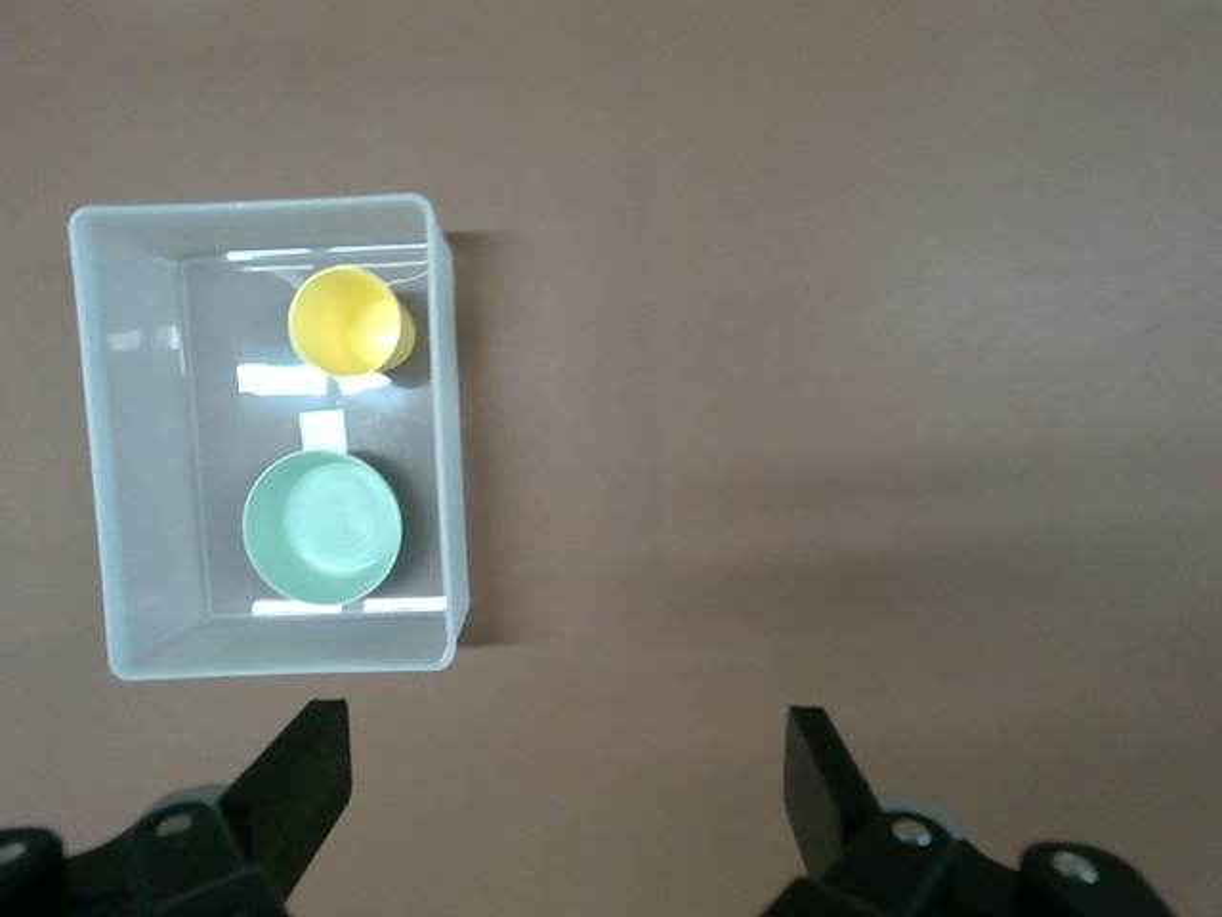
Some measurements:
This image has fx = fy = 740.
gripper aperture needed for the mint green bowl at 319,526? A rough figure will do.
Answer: About 12 cm across.
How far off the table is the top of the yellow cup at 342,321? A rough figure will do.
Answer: Its top is 7 cm up.
